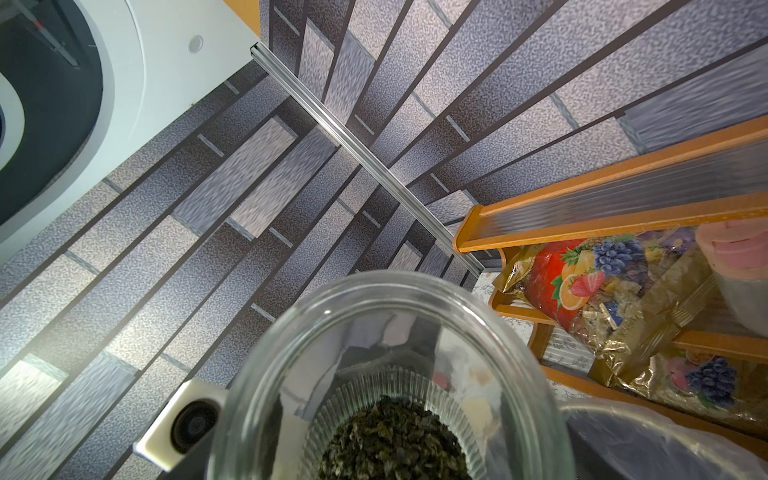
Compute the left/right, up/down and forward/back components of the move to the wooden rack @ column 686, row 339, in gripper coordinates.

32.1 cm to the right / 12.8 cm down / 15.5 cm forward

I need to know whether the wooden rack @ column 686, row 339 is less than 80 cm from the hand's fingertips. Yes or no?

Yes

